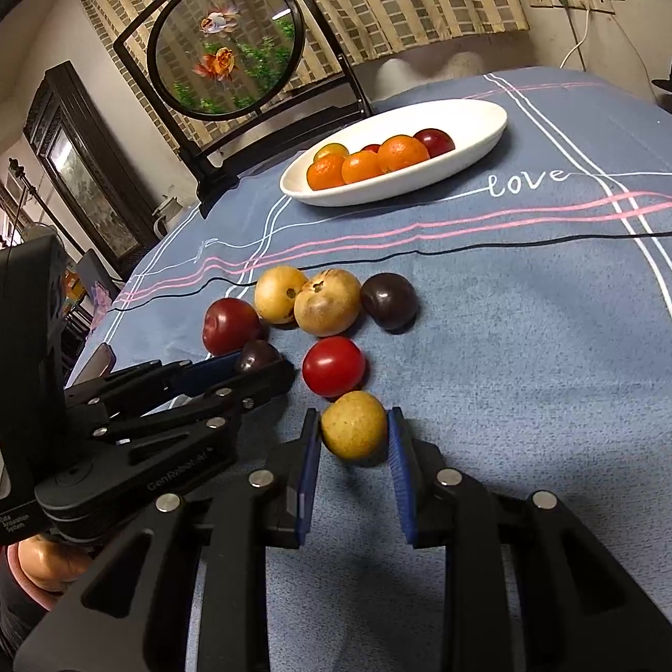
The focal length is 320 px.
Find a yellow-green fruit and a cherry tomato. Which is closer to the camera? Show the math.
Yellow-green fruit: at (353, 425), depth ≈ 10.8 cm
Cherry tomato: at (335, 362), depth ≈ 14.4 cm
Comparison: 10.8 < 14.4
Closer to the camera: yellow-green fruit
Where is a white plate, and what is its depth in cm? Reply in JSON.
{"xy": [476, 124], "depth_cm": 26.7}
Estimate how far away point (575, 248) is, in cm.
13.9
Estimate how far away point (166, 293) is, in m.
0.348
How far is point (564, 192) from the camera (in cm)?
16.3
